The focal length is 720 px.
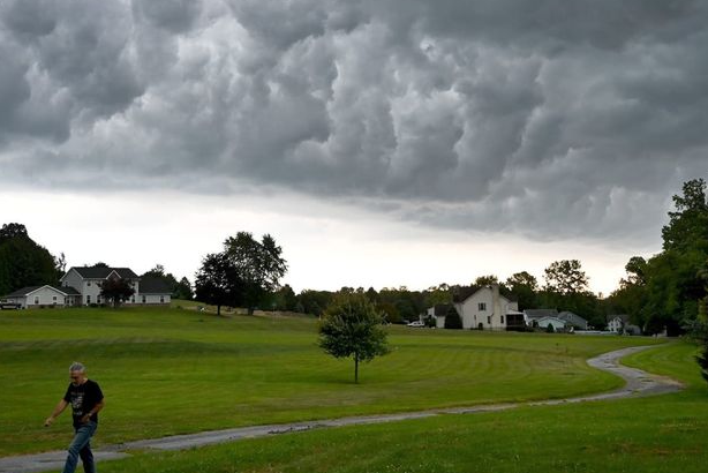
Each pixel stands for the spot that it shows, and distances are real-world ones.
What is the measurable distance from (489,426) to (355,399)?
14.8 metres

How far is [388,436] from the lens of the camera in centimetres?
2054

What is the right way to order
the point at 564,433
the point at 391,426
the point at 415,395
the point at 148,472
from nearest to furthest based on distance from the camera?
the point at 148,472 < the point at 564,433 < the point at 391,426 < the point at 415,395

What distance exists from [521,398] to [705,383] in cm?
1274

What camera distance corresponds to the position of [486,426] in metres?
22.7

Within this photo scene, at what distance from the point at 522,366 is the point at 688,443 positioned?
4449 centimetres

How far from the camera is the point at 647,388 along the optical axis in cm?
4233

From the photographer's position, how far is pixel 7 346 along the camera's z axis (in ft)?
211

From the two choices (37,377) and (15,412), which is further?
(37,377)

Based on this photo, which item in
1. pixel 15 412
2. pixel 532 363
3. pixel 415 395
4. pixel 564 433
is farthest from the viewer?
pixel 532 363

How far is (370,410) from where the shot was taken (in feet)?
106

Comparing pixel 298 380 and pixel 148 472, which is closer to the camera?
pixel 148 472

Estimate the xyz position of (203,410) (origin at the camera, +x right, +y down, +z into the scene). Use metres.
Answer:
(-6.44, 7.42, 31.83)

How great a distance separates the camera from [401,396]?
38.7m

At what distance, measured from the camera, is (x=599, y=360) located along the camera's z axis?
233 ft

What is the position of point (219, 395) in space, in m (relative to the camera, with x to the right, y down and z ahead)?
(-6.90, 8.14, 38.14)

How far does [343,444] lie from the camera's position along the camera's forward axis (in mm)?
19238

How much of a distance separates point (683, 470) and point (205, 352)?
5935 cm

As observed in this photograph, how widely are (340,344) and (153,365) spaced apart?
17705 mm

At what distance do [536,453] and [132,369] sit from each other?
43.1 metres

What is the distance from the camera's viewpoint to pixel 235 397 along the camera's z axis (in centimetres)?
3722

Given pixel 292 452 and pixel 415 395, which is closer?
pixel 292 452

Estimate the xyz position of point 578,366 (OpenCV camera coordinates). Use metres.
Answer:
(19.23, 11.07, 62.11)
